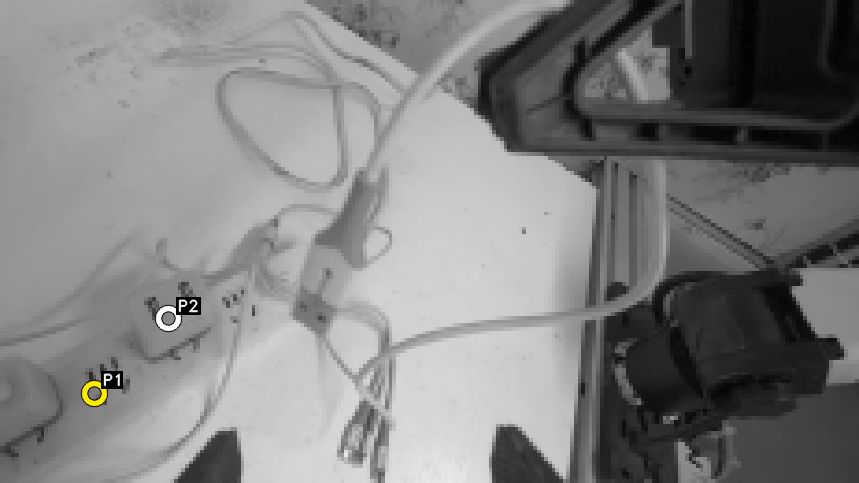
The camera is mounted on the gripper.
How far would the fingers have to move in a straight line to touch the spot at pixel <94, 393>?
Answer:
Around 0.214 metres.
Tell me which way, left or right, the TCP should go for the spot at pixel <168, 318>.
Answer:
Left.
